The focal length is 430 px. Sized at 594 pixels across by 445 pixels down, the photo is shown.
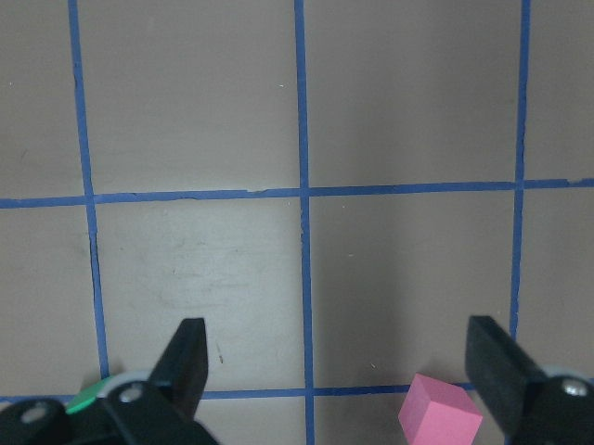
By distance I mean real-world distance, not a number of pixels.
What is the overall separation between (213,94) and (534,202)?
37.4cm

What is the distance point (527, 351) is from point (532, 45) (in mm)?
345

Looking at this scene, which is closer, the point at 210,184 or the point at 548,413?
the point at 548,413

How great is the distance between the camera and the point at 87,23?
1.495ft

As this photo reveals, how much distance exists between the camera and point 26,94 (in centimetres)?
46.4

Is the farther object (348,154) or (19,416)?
(348,154)

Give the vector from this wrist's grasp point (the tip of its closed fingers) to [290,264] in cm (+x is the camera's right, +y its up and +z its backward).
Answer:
(-2.8, -1.1, -33.3)

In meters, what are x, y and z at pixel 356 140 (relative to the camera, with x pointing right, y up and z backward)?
(0.057, 0.088, -0.475)

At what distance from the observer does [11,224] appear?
1.584 feet

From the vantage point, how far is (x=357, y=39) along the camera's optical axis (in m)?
0.46

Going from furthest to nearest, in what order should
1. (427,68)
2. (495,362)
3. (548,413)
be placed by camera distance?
(427,68), (495,362), (548,413)

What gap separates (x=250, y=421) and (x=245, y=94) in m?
0.38

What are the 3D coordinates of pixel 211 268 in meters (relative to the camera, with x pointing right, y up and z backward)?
(-0.106, -0.054, -0.492)

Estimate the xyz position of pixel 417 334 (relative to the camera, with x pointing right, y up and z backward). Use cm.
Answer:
(13.1, -13.2, -50.5)

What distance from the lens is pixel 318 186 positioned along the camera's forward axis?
18.93 inches

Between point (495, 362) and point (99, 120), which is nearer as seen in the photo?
point (495, 362)

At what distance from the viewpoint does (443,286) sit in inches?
19.58

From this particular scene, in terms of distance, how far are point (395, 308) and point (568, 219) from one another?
0.717 feet

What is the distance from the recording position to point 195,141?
1.552 feet

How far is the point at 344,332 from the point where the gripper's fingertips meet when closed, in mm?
358

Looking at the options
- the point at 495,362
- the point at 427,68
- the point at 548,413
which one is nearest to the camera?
the point at 548,413

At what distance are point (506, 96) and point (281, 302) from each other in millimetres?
336

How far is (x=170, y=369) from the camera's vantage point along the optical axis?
4.40 inches

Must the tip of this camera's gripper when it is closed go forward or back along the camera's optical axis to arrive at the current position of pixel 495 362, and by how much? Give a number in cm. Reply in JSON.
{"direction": "back", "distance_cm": 3.7}

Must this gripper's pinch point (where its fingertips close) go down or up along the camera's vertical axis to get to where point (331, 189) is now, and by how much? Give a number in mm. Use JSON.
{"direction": "up", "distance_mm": 74}

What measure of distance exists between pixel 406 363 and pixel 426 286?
96mm

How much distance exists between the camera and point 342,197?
0.48 meters
